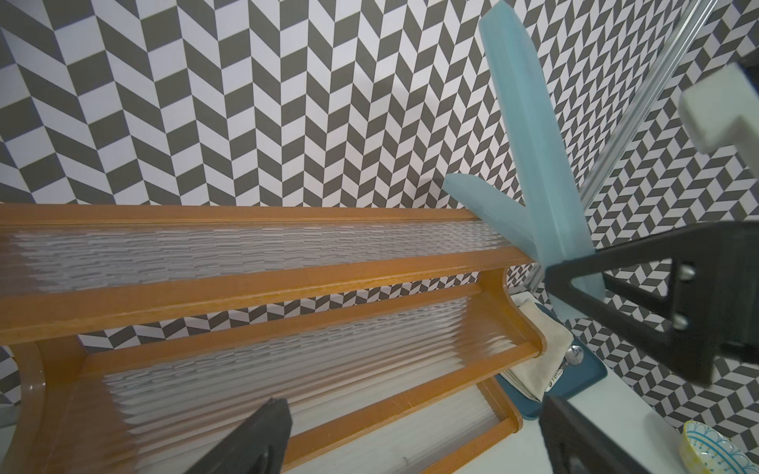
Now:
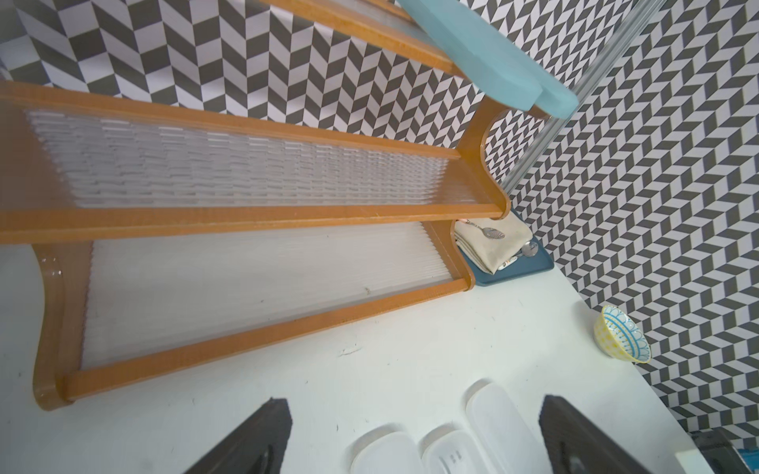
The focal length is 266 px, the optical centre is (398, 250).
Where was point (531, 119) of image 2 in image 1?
hidden
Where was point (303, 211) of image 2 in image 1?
[334, 428]
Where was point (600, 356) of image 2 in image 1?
out of view
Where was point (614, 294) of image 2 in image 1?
[690, 397]
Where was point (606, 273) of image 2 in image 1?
[672, 372]
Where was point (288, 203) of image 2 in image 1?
[320, 419]
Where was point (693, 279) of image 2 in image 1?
out of view
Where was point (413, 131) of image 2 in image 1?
hidden
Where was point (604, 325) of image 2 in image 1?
[693, 452]
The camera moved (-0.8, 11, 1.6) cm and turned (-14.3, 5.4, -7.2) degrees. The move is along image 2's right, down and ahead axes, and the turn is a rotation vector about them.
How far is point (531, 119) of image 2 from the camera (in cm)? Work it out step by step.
Same point in image 1: hidden, so can't triangulate
Depth by eye ≈ 66.1 cm
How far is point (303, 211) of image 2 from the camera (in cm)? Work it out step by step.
Same point in image 1: (334, 428)
Lens distortion: small, but non-square pixels can throw off triangulation
Depth by eye ≈ 24.3 cm
